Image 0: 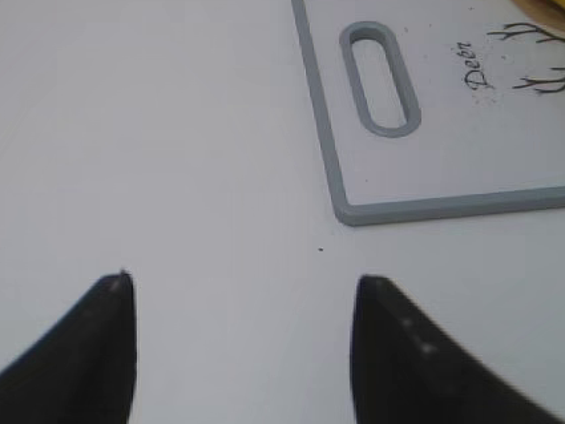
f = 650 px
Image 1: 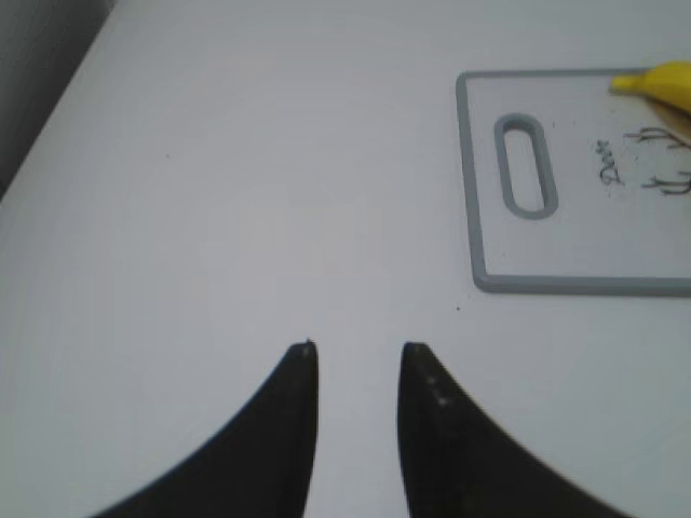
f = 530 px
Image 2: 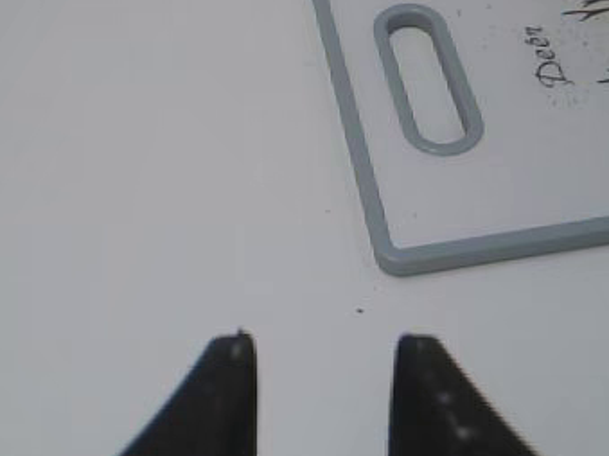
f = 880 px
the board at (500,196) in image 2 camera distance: 412mm
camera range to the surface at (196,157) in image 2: 445mm
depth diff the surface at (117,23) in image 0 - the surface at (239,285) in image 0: 128mm
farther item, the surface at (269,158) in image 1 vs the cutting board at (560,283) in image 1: the surface at (269,158) in image 1
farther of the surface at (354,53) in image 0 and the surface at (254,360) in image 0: the surface at (354,53) in image 0
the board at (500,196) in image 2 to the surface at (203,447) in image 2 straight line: 340mm
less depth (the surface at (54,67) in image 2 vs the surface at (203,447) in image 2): the surface at (203,447) in image 2
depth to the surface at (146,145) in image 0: 434mm
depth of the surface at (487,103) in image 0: 439mm
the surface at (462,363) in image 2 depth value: 370mm
